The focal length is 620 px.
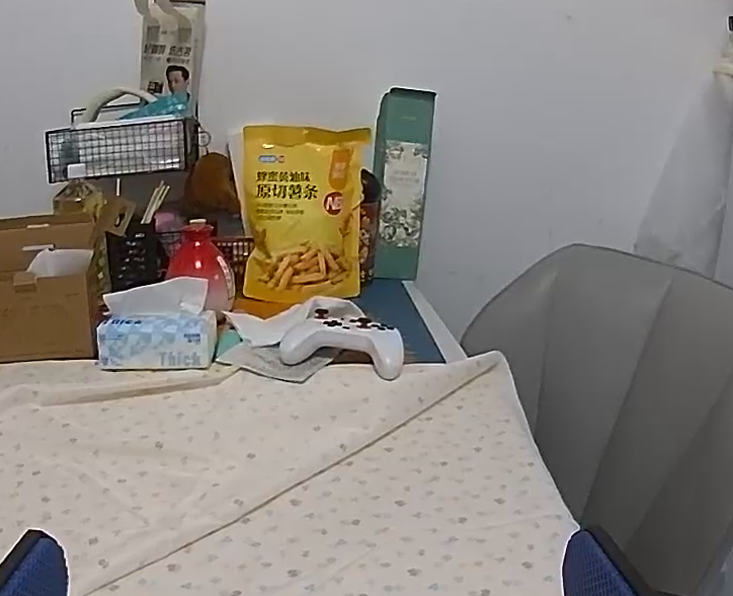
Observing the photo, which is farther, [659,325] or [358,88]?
[358,88]

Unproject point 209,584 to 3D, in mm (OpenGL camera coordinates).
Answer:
(-110, -201, -397)

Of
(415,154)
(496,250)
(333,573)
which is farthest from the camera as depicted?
(496,250)

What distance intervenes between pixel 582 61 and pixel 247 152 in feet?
2.33

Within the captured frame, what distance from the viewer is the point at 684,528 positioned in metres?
0.62

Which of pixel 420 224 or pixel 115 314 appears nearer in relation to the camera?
pixel 115 314

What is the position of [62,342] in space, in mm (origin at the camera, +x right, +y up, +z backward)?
(-387, -51, -728)

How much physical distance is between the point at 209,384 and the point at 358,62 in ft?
2.35

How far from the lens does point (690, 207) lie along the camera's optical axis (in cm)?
124.2

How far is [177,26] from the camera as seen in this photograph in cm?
97.6

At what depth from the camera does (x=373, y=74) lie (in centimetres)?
113.5

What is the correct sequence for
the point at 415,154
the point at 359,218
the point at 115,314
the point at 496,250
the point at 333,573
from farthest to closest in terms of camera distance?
1. the point at 496,250
2. the point at 415,154
3. the point at 359,218
4. the point at 115,314
5. the point at 333,573

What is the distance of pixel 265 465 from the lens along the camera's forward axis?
0.54 meters

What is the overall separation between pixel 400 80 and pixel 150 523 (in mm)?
944

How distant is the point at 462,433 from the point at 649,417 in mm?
286

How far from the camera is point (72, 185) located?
2.947 feet

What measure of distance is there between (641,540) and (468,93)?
854 mm

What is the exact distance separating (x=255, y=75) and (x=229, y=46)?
77mm

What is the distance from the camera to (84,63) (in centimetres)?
106.2

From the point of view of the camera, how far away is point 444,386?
27.74 inches

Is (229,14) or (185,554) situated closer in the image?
(185,554)

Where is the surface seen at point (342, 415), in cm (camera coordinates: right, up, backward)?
(-2.3, -11.7, -62.0)

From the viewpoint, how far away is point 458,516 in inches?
19.57
